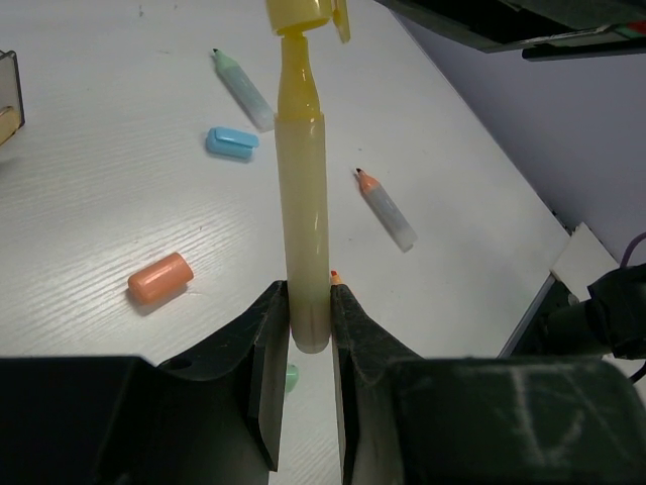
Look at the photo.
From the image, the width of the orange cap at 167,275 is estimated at 2cm.
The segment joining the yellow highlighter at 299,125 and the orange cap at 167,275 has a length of 21cm.
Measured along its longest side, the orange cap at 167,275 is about 4cm.
